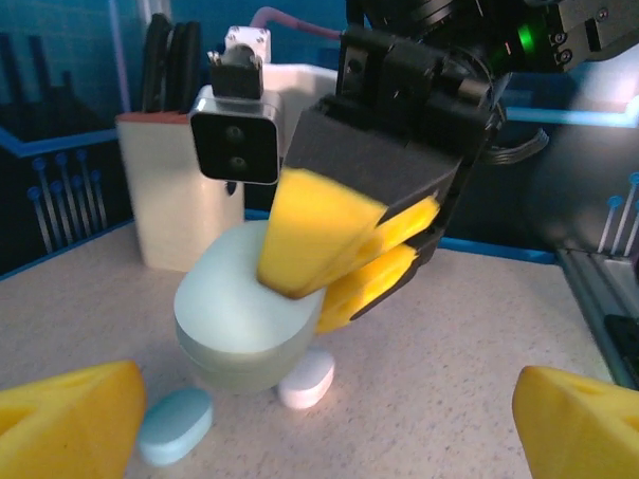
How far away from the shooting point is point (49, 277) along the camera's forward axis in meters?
0.538

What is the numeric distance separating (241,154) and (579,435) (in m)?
0.171

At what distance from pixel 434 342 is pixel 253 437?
21.1 cm

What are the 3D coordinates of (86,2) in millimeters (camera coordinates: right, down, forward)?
(-358, -364, 625)

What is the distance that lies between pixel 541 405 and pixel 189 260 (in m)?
0.516

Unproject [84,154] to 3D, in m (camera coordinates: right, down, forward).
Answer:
(-0.380, -0.137, 0.661)

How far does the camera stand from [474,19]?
8.66 inches

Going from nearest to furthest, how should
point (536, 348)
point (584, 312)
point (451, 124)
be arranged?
point (451, 124), point (536, 348), point (584, 312)

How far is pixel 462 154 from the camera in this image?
146 millimetres

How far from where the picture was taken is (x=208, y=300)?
110 millimetres

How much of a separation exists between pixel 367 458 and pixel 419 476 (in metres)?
0.038

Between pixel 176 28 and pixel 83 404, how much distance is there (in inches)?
22.76

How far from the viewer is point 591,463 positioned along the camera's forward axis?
0.066 m

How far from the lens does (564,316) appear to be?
0.479 meters

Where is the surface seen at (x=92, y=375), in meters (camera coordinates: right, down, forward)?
(-0.045, 0.027, 0.081)

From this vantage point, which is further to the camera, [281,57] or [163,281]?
[281,57]

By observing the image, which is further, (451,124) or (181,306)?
(451,124)

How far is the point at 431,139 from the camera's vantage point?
0.149m

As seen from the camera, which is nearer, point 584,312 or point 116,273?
point 584,312

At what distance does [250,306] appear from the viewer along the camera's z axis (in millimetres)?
111

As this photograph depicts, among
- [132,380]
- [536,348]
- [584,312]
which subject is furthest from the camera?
[584,312]

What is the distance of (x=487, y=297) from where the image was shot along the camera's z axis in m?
0.516

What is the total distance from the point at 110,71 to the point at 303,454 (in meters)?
0.674
